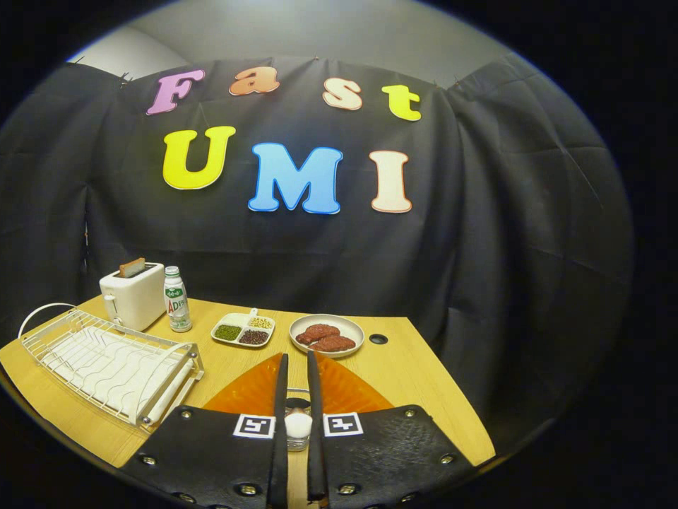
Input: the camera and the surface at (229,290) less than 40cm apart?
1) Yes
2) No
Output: 2
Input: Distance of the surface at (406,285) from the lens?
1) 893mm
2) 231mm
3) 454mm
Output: 1
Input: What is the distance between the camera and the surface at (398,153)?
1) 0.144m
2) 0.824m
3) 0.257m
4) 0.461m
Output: 2
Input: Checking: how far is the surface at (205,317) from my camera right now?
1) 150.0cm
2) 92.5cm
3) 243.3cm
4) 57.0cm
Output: 4
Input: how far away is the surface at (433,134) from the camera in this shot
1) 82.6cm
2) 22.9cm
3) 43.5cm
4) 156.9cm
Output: 1
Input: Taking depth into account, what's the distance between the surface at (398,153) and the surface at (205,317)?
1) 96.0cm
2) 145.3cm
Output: 1
